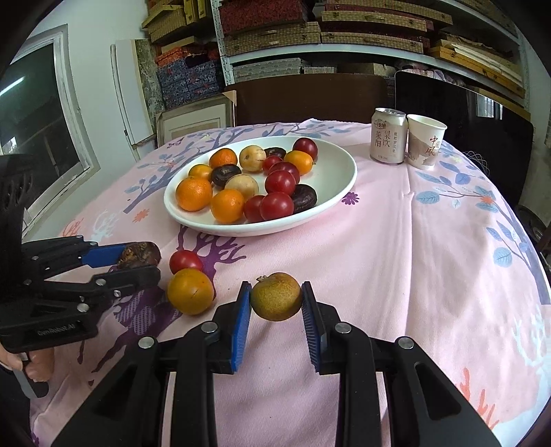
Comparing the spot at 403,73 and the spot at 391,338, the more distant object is the spot at 403,73.
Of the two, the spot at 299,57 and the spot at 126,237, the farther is the spot at 299,57.
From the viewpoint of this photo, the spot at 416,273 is 15.3 centimeters away.
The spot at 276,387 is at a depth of 11.1 centimeters.
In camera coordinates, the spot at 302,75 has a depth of 85.1 centimeters.
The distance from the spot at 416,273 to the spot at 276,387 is 14.4 centimeters.
